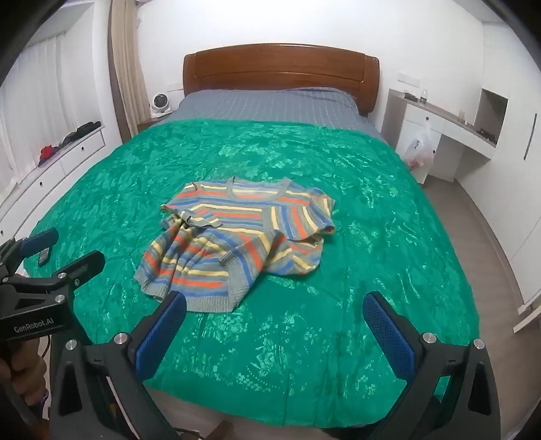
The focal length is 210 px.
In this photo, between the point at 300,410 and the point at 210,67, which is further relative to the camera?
the point at 210,67

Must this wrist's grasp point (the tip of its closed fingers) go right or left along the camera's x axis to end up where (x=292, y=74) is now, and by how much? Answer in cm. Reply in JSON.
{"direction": "right", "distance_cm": 16.0}

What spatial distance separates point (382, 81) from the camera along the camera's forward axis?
1.383 meters

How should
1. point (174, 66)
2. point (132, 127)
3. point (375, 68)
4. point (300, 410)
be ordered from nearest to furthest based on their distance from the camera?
point (300, 410) → point (375, 68) → point (174, 66) → point (132, 127)

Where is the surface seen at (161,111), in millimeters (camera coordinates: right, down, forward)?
(-1249, -1336, 1775)

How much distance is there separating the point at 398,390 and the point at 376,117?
2119 millimetres

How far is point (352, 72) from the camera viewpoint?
52.46 inches

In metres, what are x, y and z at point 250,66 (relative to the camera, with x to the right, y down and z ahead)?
(-0.213, -1.481, 1.416)

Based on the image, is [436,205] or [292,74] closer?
[292,74]

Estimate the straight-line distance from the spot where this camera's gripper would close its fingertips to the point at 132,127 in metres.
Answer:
2.615

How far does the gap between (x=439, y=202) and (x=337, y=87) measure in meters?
1.728

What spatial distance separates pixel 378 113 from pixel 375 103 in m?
0.102

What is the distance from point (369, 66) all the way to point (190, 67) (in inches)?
65.81

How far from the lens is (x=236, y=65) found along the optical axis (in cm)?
141.6

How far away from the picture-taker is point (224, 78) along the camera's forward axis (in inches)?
59.07

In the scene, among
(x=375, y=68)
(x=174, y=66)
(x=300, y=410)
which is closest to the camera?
(x=300, y=410)

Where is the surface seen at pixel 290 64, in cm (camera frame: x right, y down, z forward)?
(14.3, -146.2, 137.5)

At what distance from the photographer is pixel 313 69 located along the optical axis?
1.378m

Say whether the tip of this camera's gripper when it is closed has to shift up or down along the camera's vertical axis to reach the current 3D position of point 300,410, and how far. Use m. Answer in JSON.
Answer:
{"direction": "down", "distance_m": 0.211}

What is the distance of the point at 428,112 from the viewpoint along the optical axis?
115.0 cm

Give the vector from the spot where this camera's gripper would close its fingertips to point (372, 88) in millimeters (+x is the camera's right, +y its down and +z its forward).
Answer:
(869, -1320, 1249)

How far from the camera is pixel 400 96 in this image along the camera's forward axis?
1.298m

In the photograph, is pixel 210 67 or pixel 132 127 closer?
pixel 210 67

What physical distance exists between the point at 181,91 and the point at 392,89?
7.087ft

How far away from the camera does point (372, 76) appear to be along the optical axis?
4.313 feet

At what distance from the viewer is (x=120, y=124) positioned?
165.7 cm

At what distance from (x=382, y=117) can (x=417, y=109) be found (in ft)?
1.568
